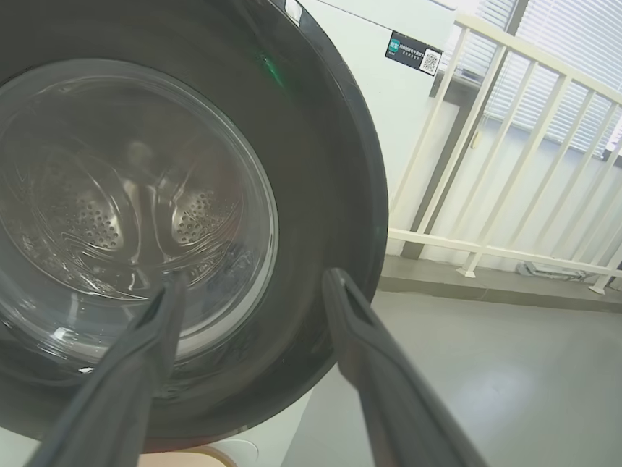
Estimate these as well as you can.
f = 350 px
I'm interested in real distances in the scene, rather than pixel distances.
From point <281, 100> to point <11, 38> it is 21.8 cm.
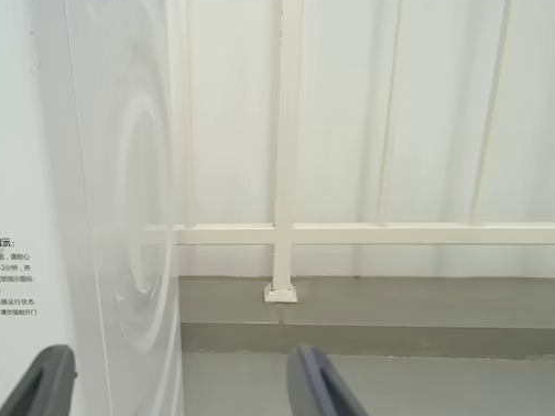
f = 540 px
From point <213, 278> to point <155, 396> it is 85.1 cm.
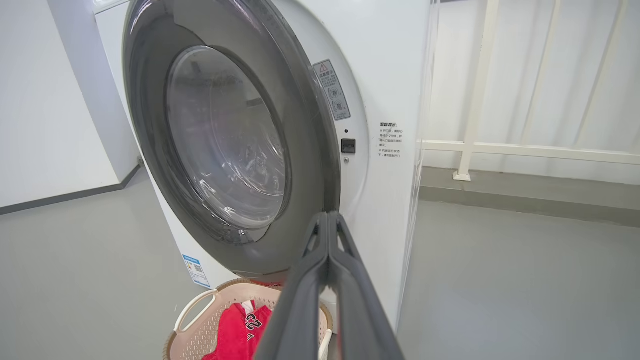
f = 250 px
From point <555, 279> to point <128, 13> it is 118.4 cm.
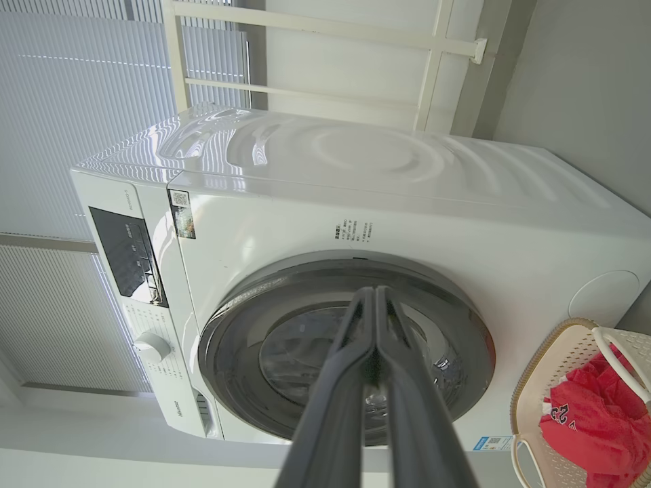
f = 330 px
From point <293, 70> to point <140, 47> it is 54.9 cm.
